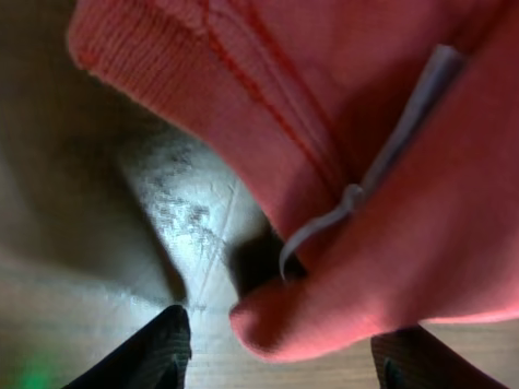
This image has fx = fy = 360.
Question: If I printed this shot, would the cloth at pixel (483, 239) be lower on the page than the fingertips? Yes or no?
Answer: no

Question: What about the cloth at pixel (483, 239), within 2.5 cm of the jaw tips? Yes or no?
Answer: no

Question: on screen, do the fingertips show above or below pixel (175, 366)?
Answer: above

